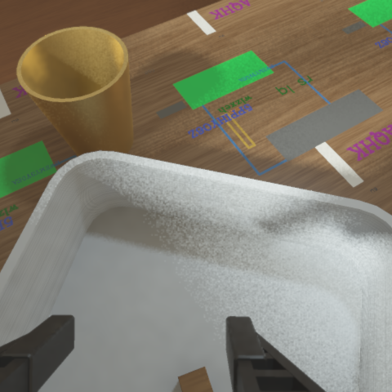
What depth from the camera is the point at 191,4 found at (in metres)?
1.447

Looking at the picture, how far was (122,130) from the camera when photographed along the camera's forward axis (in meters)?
0.298

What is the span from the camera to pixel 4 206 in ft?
1.002

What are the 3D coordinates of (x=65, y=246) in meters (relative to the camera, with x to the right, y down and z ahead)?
(-0.093, 0.036, 0.258)

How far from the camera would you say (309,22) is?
417 mm

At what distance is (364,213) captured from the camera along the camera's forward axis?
219 mm

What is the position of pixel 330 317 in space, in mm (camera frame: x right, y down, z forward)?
(93, 84, 251)

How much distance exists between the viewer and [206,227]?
28.8 cm

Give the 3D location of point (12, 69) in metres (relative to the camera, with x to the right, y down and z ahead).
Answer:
(-0.642, -0.442, 1.281)

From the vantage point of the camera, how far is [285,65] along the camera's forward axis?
383 mm

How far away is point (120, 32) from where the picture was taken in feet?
4.497

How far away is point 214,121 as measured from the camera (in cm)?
34.6
